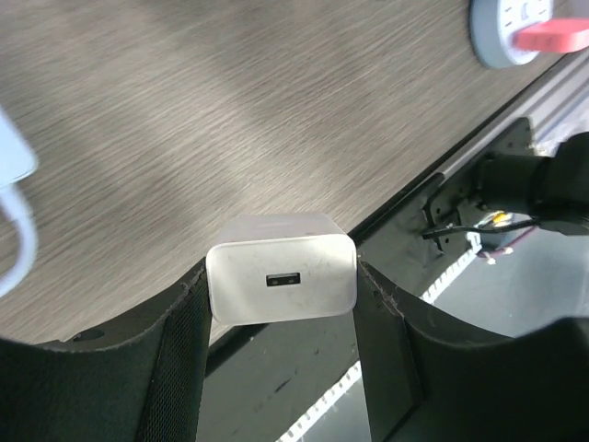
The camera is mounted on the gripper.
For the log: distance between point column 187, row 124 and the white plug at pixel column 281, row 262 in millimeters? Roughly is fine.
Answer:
around 152 mm
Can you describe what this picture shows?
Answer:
A black two-fingered gripper holds a small white block-shaped object with a dark slot in its end, above a wood-grain surface with a few other items near the edges of the view.
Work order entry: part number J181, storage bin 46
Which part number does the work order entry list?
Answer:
The part number listed is J181.
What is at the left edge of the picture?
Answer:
It is part of a white object with a white cable coming out of it.
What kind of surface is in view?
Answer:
A grey-brown wood-grain tabletop
